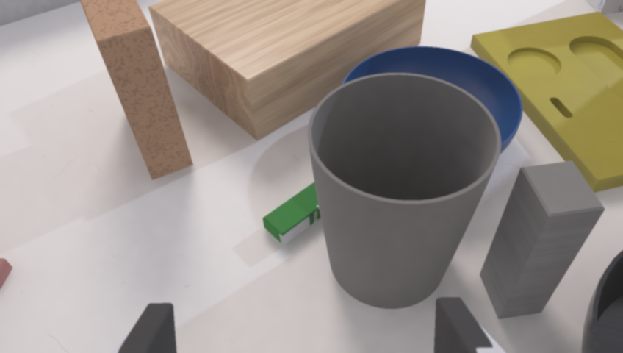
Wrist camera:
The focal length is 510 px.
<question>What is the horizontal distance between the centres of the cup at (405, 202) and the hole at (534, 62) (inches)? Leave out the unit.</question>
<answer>7.5</answer>
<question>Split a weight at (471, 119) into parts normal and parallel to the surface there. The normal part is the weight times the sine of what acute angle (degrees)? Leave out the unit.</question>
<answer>3</answer>
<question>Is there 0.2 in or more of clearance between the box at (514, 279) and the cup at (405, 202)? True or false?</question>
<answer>True.</answer>
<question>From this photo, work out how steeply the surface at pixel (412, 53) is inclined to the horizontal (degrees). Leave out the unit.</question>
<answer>85</answer>
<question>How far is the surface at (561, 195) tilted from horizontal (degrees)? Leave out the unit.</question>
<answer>0</answer>
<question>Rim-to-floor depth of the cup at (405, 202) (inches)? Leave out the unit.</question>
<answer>3.3</answer>
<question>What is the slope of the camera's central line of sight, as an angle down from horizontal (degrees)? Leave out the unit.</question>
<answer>48</answer>
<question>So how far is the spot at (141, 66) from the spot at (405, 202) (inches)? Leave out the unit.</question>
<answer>6.2</answer>
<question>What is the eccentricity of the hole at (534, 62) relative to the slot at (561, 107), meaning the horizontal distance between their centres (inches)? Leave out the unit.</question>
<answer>1.9</answer>
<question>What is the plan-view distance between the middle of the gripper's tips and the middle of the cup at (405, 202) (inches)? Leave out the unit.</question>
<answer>4.0</answer>
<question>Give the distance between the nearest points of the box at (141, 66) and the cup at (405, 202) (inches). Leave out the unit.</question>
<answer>3.7</answer>
